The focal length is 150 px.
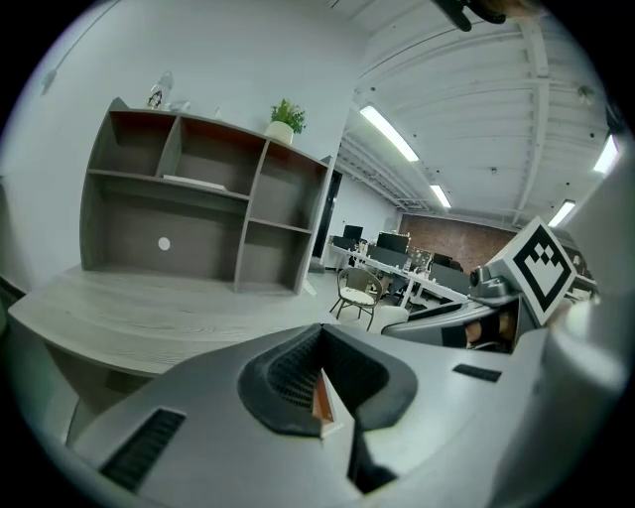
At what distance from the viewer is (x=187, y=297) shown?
36.3 cm

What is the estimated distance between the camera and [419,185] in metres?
3.101

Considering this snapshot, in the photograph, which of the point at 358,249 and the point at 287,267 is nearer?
the point at 287,267

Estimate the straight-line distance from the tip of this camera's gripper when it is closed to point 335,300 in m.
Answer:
2.391

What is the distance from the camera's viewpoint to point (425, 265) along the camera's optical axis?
207.6 cm

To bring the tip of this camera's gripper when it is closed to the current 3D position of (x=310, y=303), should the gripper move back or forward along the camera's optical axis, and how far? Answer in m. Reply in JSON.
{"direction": "forward", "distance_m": 0.464}

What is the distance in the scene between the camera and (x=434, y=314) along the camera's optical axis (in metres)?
0.146

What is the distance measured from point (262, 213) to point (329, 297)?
83.17 inches

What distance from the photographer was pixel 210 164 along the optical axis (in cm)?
43.2

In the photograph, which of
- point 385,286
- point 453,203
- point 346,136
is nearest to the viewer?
point 346,136

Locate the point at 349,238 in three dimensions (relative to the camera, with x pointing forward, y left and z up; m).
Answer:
(3.309, -0.721, 0.322)

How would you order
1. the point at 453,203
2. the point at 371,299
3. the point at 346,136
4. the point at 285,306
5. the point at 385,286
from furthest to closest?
the point at 453,203 → the point at 385,286 → the point at 346,136 → the point at 371,299 → the point at 285,306

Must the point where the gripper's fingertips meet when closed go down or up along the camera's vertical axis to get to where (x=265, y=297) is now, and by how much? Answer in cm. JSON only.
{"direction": "down", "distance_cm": 11.1}

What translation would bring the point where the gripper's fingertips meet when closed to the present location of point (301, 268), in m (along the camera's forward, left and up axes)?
(0.511, 0.077, -0.012)

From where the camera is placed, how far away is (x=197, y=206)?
44.9cm

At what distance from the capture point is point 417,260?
211.6 cm

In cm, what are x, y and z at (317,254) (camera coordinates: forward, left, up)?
(391.3, 1.8, -4.2)

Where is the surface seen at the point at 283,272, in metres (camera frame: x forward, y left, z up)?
(0.687, 0.161, -0.091)

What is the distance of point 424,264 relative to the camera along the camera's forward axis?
208.0 centimetres

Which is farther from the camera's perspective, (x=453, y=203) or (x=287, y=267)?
(x=453, y=203)

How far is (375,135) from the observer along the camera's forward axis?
202.3 cm

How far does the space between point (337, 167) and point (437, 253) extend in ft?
12.270

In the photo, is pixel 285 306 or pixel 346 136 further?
pixel 346 136

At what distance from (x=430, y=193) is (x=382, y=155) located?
1912 mm

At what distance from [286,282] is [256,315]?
29.2 centimetres

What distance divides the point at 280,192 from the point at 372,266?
2.631m

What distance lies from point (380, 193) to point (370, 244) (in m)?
2.463
